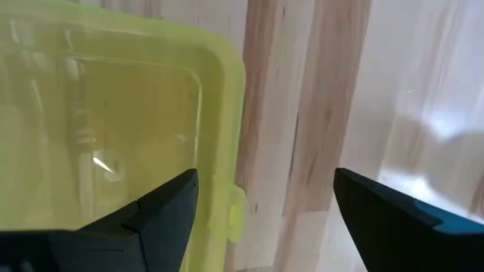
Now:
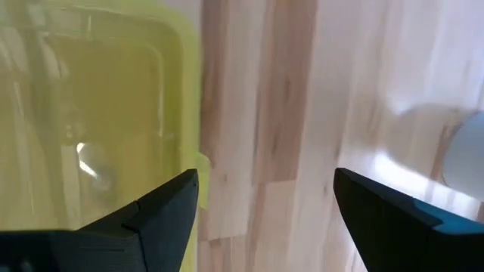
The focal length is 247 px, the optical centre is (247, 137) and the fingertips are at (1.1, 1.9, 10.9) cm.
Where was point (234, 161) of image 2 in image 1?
[268, 191]
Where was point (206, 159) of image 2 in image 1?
[240, 192]
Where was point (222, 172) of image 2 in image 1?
[254, 202]
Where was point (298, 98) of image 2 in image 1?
[338, 125]
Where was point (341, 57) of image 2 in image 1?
[386, 82]
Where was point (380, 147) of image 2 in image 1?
[419, 175]
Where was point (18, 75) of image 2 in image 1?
[42, 91]
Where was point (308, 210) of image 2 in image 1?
[338, 241]
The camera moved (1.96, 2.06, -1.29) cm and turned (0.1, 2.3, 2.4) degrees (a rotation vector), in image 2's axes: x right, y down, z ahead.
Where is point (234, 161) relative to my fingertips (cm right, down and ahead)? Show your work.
Match in image 1: (268, 191)
Lens distortion: small
With the camera's turn undone = (268, 191) rotated by (-0.1, -2.3, -2.4) degrees = (260, 191)
Shift in y = 191 - 161 = 30 px
Pixels from centre = 191 - 137 = 54 px
Depth = (focal length · move down - pixels from centre · move ahead) / shift = (247 · 2.06 - 54 · (-1.29)) / 30 = (508.82 - (-69.66)) / 30 = 578.48 / 30 = 19.3 cm
Right of the camera = (x - centre x) · depth / focal length = (234 - 247) · 19.3 / 247 = -1.0 cm
Down from the camera = (y - centre y) · depth / focal length = (161 - 137) · 19.3 / 247 = 1.9 cm
Offset = (right, down, depth) - fingertips = (-1.0, 1.9, 19.3) - (1.1, 1.9, 10.9) = (-2.1, 0.0, 8.4) cm
Would the fingertips close on that exact spot? no
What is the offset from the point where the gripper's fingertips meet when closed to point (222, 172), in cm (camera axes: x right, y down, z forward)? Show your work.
Match in image 1: (254, 202)
Lens distortion: small
With the camera's turn undone = (254, 202) rotated by (-0.1, -2.3, -2.4) degrees = (247, 202)
Shift in y = 202 - 172 = 30 px
Pixels from centre = 202 - 137 = 65 px
Depth = (focal length · move down - pixels from centre · move ahead) / shift = (247 · 2.06 - 65 · (-1.29)) / 30 = (508.82 - (-83.85)) / 30 = 592.67 / 30 = 19.8 cm
Right of the camera = (x - centre x) · depth / focal length = (222 - 247) · 19.8 / 247 = -2.0 cm
Down from the camera = (y - centre y) · depth / focal length = (172 - 137) · 19.8 / 247 = 2.8 cm
Offset = (right, down, depth) - fingertips = (-2.0, 2.8, 19.8) - (1.1, 1.9, 10.9) = (-3.1, 0.9, 8.9) cm
Would the fingertips close on that exact spot? no
